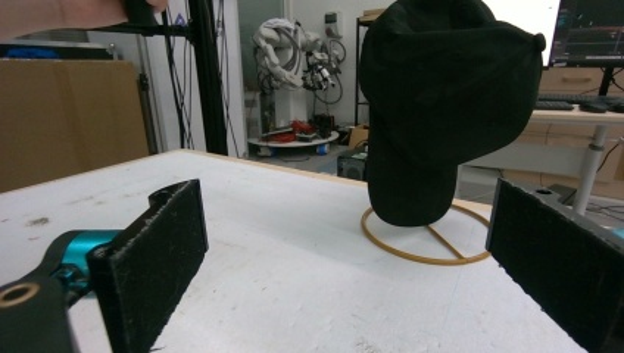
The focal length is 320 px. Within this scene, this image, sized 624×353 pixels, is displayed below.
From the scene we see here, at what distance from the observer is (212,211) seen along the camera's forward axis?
0.451m

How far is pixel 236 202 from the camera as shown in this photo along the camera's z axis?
480 millimetres

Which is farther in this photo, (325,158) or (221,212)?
(325,158)

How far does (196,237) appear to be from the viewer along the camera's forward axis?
0.089 m

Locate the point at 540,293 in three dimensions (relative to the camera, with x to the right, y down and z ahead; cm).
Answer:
(5.5, 2.8, 7.6)

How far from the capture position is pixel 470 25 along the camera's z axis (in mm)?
270

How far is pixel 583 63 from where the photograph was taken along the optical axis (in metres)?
1.403

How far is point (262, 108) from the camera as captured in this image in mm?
3077

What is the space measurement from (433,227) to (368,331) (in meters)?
0.195

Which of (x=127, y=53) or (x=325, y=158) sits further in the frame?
(x=325, y=158)

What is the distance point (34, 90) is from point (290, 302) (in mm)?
1553

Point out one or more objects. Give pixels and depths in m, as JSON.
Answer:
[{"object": "cap", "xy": [440, 103], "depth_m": 0.268}]

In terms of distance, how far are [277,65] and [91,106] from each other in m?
1.624

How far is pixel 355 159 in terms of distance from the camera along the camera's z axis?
1.642 m

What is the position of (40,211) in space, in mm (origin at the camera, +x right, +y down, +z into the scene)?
(-392, 49, 460)

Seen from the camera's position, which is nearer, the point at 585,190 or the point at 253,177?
the point at 253,177

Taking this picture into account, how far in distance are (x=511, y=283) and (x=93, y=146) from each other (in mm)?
1723

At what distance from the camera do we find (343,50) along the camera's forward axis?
10.429 ft
